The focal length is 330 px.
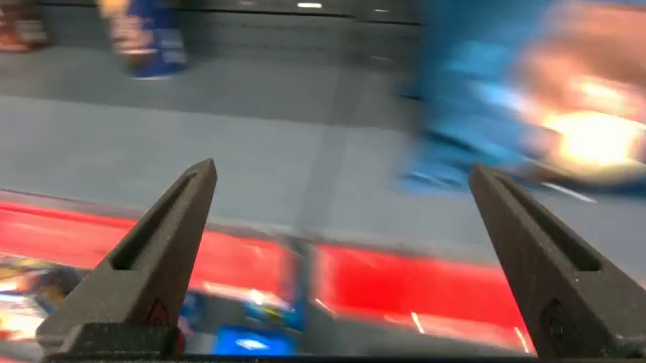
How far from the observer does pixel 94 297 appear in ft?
0.219

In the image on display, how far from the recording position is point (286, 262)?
0.724 ft

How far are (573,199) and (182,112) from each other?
351 mm

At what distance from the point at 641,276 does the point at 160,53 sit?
0.464 meters

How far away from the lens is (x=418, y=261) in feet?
0.671

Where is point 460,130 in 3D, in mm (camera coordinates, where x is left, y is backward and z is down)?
(-97, -230, -35)

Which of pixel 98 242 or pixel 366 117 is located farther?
pixel 366 117

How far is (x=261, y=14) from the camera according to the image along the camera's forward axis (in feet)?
1.338

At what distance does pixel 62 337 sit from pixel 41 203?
0.789 ft

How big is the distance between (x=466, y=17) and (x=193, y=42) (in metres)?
0.360

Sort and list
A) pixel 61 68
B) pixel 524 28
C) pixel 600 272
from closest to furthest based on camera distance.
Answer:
pixel 600 272 → pixel 524 28 → pixel 61 68

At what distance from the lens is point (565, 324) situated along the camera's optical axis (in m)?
0.074

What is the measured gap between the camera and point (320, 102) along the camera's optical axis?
0.354 metres

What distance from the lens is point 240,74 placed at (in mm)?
408

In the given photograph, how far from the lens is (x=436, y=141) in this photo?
0.245m

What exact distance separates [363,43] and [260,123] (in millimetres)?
191

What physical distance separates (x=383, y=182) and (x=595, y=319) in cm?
18.9

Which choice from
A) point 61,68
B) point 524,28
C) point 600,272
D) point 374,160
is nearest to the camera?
point 600,272

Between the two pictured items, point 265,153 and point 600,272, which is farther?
point 265,153

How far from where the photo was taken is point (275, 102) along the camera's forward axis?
35.2 centimetres

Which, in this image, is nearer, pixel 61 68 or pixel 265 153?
pixel 265 153

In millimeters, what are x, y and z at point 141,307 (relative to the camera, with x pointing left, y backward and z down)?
(38, -68, 27)

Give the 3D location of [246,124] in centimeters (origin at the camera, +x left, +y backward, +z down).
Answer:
(7.3, -31.6, -5.4)
